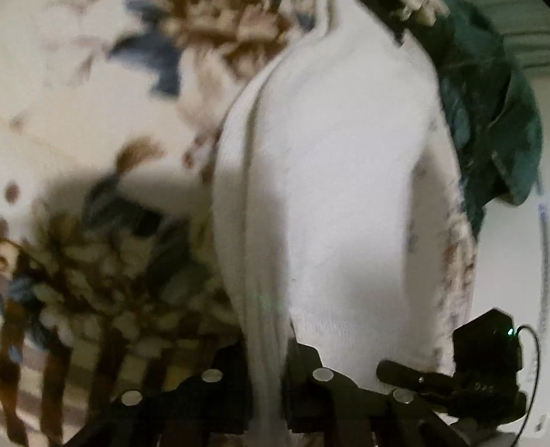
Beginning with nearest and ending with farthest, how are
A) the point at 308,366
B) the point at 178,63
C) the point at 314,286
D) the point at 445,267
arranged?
1. the point at 308,366
2. the point at 178,63
3. the point at 314,286
4. the point at 445,267

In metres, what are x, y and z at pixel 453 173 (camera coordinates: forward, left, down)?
(0.475, -0.396, -0.122)

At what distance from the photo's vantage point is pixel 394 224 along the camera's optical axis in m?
0.246

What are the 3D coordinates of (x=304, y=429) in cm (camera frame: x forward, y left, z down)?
(6.4, -1.1, 6.5)

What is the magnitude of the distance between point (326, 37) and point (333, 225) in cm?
17.3

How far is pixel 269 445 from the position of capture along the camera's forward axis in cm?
7.5

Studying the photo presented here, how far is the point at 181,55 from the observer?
0.406 ft

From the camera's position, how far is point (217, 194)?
4.68 inches

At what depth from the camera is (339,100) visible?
190 millimetres

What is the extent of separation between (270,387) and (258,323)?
0.082 feet

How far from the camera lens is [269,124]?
5.37 inches

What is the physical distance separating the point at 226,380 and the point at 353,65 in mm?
265

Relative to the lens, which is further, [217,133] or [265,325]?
[217,133]

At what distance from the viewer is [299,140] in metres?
0.157

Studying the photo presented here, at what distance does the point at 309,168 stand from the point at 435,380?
0.202 metres

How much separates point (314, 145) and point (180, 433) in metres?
0.167

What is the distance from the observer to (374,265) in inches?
8.67

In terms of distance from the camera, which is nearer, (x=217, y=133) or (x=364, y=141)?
(x=217, y=133)

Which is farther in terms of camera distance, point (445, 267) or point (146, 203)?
point (445, 267)

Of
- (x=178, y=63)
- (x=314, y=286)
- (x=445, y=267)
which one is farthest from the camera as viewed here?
(x=445, y=267)

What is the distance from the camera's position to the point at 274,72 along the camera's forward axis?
0.146 meters

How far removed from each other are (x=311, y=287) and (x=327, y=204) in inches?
2.25

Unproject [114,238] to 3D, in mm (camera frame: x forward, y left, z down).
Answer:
(105, 75, 5)
